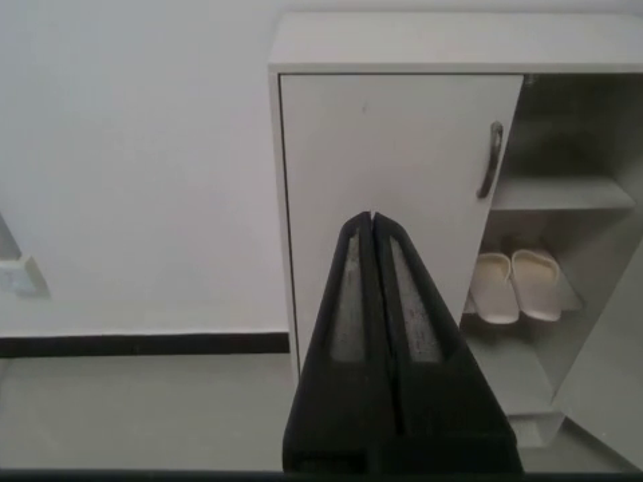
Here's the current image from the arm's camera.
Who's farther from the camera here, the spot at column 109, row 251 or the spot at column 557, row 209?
spot at column 109, row 251
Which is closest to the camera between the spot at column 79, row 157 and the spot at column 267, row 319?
spot at column 79, row 157
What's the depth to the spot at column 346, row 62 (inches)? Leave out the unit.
15.4
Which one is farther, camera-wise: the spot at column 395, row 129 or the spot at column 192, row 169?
spot at column 192, row 169
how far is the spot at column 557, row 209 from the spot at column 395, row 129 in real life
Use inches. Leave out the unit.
11.7
